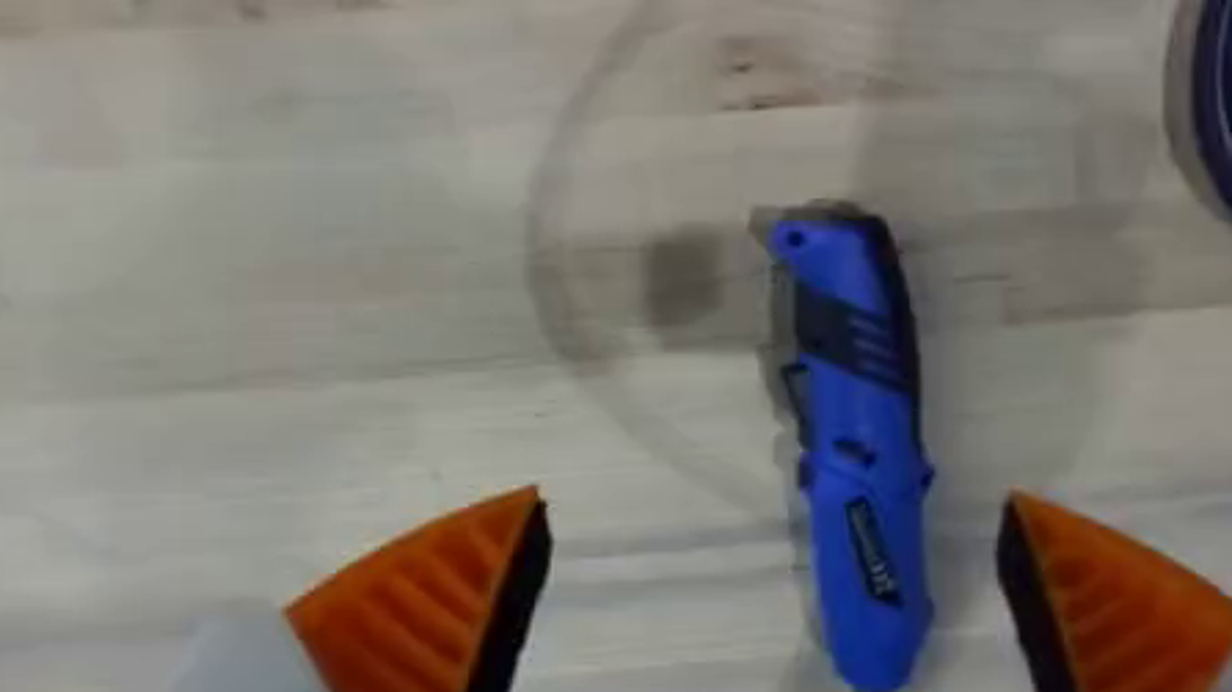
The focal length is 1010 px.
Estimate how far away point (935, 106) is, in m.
0.39
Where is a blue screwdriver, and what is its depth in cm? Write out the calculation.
Pixel: (853, 376)
Opposite edges: (799, 474), (927, 458)
Size in the image = √((927 - 799)² + (474 - 458)²) = 129 px
Actual size ≈ 5.1 cm
Distance from the camera = focal length · actual size / size in the image = 1010 · 5.1 / 129 = 39.9 cm
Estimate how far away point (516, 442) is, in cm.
42.5
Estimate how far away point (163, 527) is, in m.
0.43
